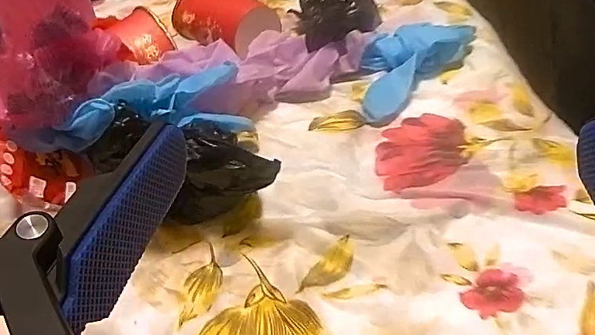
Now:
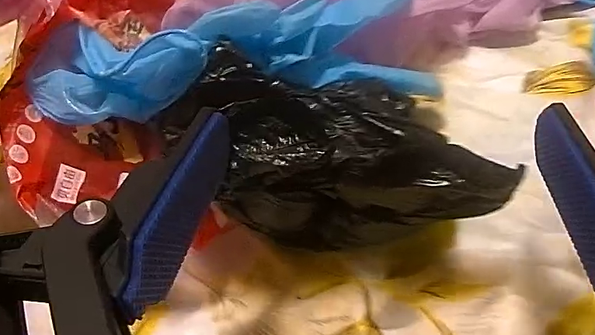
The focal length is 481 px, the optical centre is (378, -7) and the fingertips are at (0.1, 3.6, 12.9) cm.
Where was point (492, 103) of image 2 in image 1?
[288, 138]
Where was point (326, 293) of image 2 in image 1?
[189, 248]
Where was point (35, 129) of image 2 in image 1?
[13, 155]
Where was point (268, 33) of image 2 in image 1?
[148, 97]
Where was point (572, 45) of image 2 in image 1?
[352, 99]
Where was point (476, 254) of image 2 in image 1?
[272, 221]
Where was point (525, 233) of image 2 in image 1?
[300, 209]
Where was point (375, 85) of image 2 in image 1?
[210, 125]
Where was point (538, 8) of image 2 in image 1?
[328, 75]
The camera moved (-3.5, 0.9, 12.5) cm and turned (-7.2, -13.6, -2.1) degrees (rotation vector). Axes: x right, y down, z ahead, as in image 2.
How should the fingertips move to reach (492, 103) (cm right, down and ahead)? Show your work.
In image 1: (288, 138)
Lens distortion: too large to triangulate
Estimated depth ~ 19.5 cm
Right of the camera ~ 4.8 cm
Down from the camera ~ 4.7 cm
From the fingertips = (right, down, depth) - fingertips = (4.8, 4.7, 19.5) - (0.1, 3.6, 12.9) = (4.7, 1.1, 6.6) cm
Would the fingertips close on that exact spot? no
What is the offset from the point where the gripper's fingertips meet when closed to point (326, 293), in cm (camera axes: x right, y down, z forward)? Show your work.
In image 1: (189, 248)
Lens distortion: too large to triangulate
Estimated depth ~ 13.8 cm
Right of the camera ~ -1.7 cm
Down from the camera ~ 10.1 cm
From the fingertips = (right, down, depth) - fingertips = (-1.7, 10.1, 13.8) - (0.1, 3.6, 12.9) = (-1.8, 6.5, 0.9) cm
Would the fingertips close on that exact spot? no
